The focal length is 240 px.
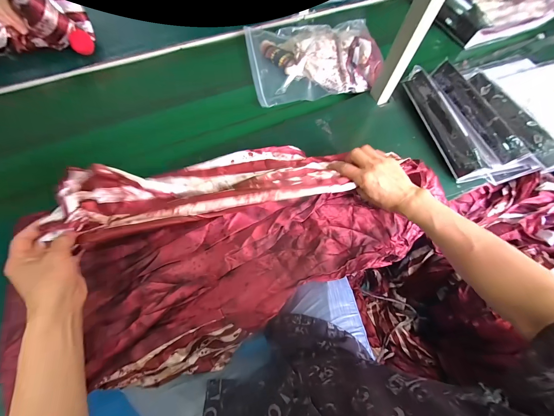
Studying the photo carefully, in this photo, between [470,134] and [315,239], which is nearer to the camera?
[315,239]

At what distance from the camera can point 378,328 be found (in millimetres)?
1025

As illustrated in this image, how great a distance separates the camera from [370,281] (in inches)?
43.61

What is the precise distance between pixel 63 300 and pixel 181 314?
0.504ft

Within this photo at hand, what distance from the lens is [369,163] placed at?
1.391 feet

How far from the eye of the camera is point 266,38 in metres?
0.707

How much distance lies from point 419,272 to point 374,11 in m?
1.074

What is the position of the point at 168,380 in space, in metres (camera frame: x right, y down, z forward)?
(-0.221, 0.351, 0.479)

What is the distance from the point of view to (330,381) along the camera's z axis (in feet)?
1.048

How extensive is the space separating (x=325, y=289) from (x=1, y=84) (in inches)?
41.60

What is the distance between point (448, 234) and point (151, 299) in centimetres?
49.5

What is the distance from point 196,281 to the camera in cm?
39.3

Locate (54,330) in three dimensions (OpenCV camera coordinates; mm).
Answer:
(-276, 152, 291)

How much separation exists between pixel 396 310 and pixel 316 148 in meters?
0.902

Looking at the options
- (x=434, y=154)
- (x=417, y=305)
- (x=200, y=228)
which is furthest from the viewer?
(x=417, y=305)

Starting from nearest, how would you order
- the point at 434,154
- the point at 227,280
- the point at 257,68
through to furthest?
the point at 227,280, the point at 434,154, the point at 257,68

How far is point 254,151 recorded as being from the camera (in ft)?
1.641

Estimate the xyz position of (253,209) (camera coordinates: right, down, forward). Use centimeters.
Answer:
(-4.6, 0.3, 46.0)

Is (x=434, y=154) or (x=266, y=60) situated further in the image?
(x=266, y=60)

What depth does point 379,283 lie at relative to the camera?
1.087m

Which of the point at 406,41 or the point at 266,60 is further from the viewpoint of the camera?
the point at 266,60

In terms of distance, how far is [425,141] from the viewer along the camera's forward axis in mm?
585

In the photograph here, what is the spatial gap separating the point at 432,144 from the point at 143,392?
2.796 ft
